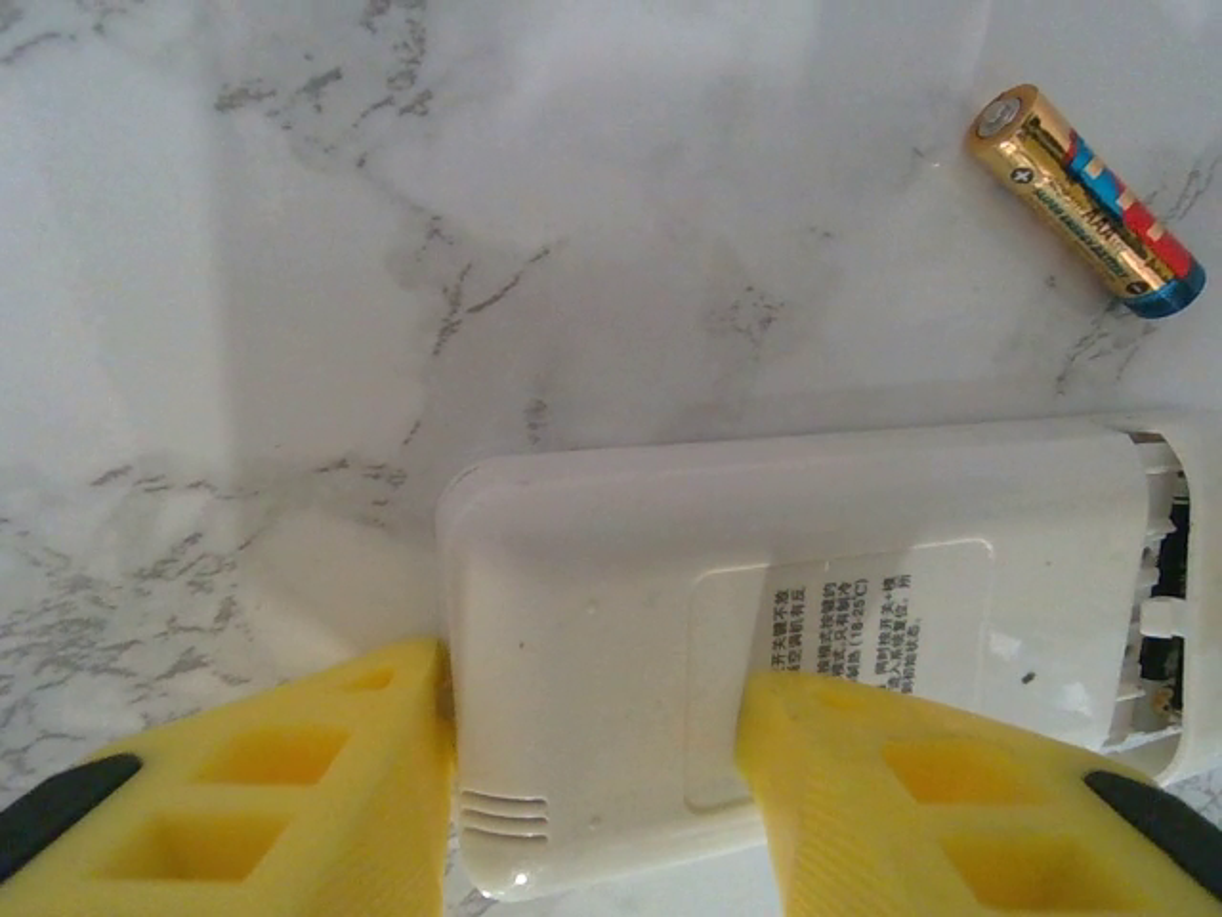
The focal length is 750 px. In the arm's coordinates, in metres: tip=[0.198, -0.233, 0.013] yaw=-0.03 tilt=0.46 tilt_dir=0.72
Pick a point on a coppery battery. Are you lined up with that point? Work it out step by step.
Coppery battery: pixel (1020, 134)
Spot straight below the gripper: (616, 688)
Gap right in the picture ≈ 0.053 m
Gap up in the picture ≈ 0.070 m
Picture right, in the arm's axes = (cos(yaw), sin(yaw)) = (cos(-0.03), sin(-0.03)) = (1.000, -0.030)
Picture up, in the arm's axes = (-sin(yaw), cos(yaw)) = (0.030, 1.000)
Move = gap right × picture right + gap up × picture up = 0.053 × (1.000, -0.030) + 0.070 × (0.030, 1.000) = (0.055, 0.068) m
New position = tip + move = (0.198, -0.233) + (0.055, 0.068) = (0.253, -0.165) m
Distance to move = √(0.055² + 0.068²) = 0.087 m
Lined up (within 0.02 m)? 0.087 ≥ 0.02, so no
